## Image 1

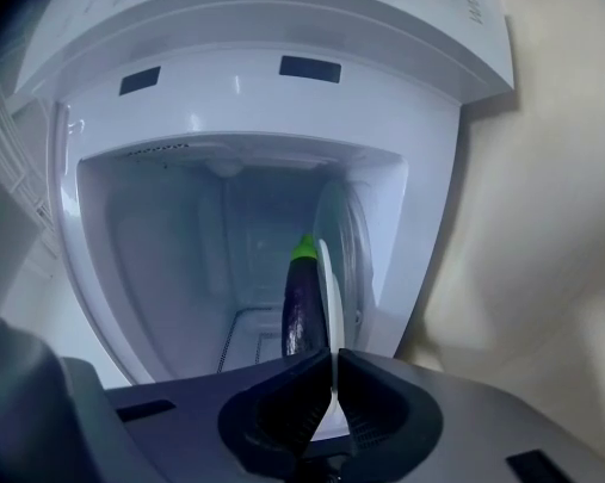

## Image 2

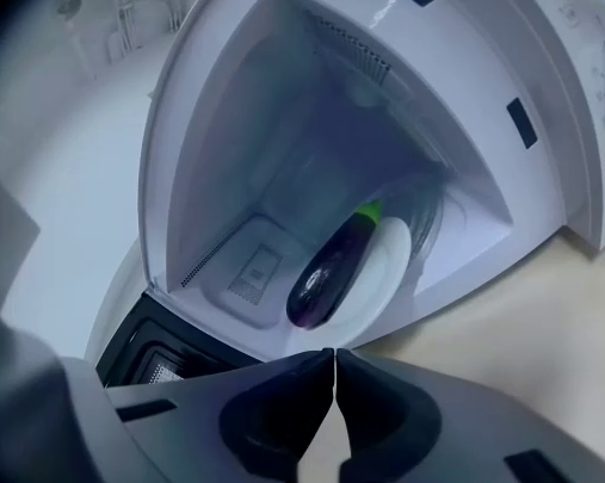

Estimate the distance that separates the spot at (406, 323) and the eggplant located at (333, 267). 83 mm.
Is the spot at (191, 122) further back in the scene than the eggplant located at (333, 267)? No.
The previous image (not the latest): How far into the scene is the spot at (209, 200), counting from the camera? 262 mm.
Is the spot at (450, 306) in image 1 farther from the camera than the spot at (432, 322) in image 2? No.
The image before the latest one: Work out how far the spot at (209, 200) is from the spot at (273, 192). 99 mm.
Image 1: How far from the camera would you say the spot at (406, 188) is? 81 mm.
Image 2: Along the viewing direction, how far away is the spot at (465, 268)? 90 mm.
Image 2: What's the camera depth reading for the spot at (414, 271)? 130 mm.
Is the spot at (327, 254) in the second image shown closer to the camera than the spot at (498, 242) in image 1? No.
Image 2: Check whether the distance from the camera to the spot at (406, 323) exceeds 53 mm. Yes.
